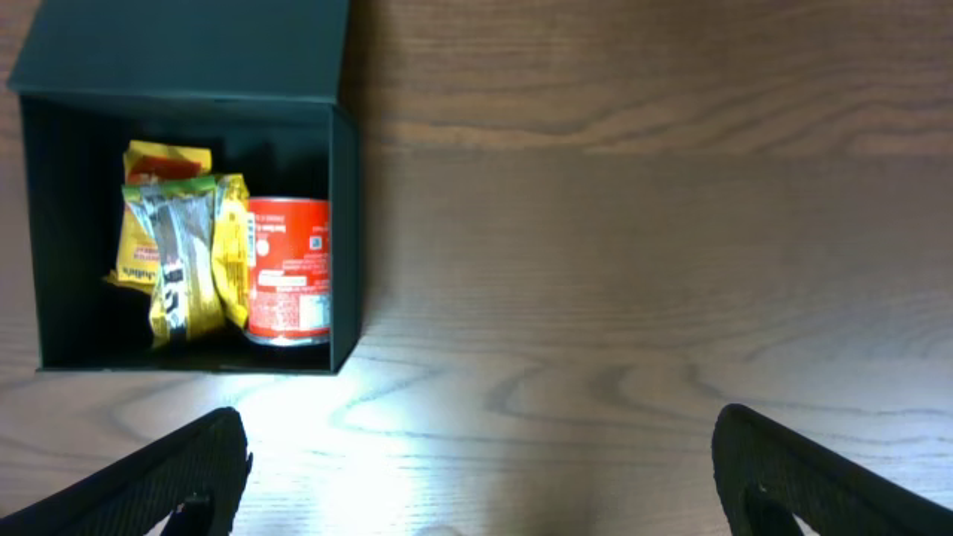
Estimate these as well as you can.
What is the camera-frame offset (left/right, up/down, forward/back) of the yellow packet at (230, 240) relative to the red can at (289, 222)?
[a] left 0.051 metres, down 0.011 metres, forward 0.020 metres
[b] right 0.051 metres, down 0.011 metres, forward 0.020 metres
a
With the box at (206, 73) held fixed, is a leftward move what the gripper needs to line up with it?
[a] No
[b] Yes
b
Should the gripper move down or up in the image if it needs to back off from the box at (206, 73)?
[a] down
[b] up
a
